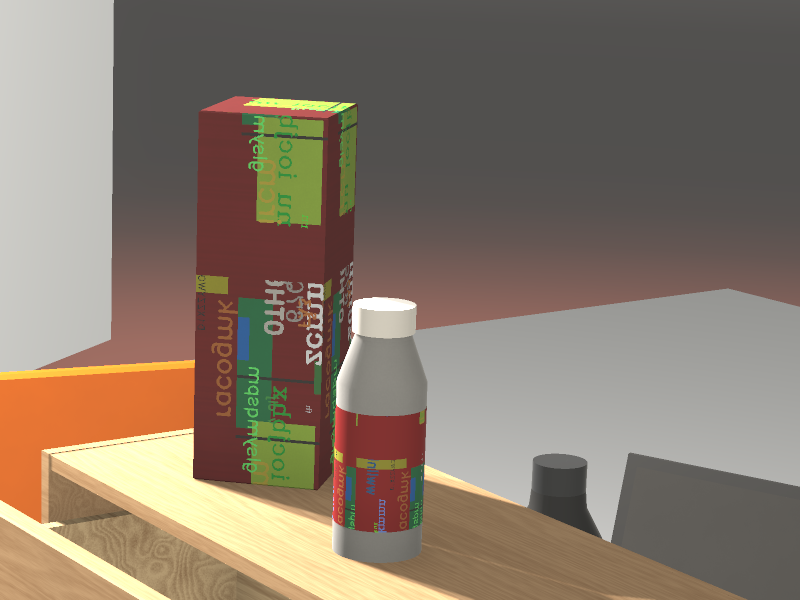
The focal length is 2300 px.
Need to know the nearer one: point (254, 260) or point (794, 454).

point (254, 260)

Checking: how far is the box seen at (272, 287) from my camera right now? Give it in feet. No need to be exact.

around 4 feet

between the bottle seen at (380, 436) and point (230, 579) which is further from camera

point (230, 579)

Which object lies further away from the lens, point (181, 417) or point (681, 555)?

point (181, 417)

